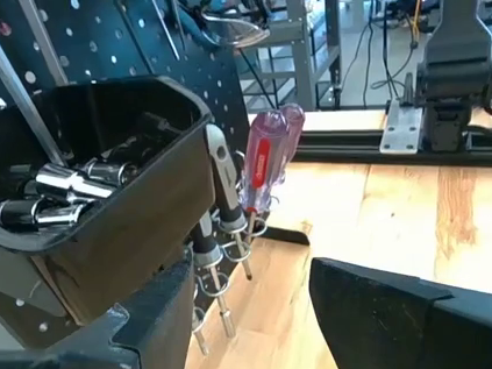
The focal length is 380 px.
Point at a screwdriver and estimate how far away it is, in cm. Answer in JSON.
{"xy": [270, 127], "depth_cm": 26.6}
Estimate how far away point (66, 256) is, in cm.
10.5
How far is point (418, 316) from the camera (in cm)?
6.4
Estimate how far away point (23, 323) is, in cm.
22.2
